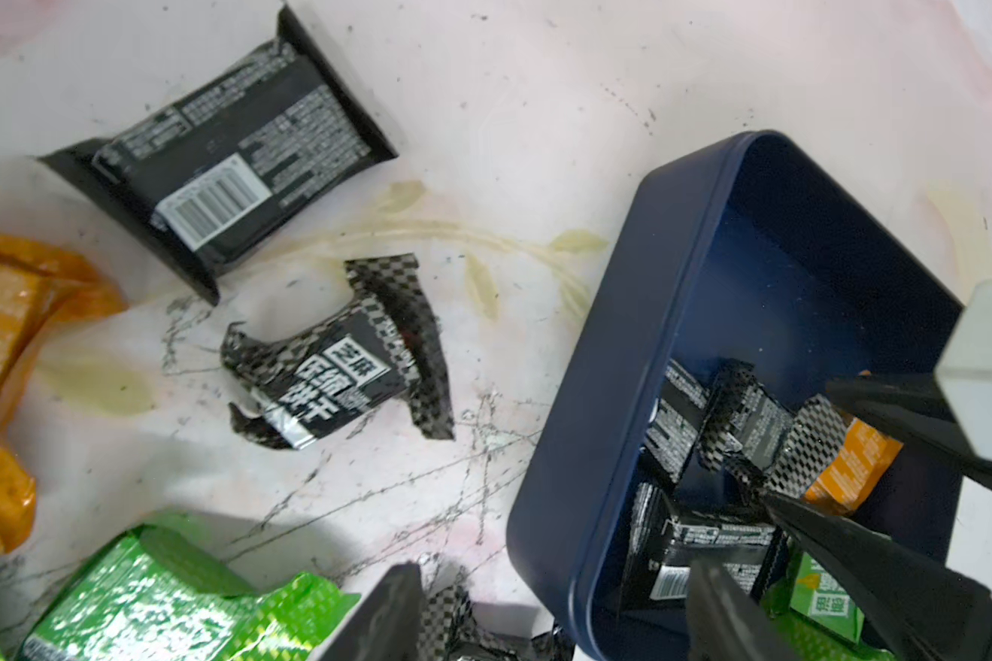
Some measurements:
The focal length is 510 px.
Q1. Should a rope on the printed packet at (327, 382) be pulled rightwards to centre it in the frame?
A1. Yes

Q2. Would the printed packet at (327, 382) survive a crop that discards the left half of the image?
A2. No

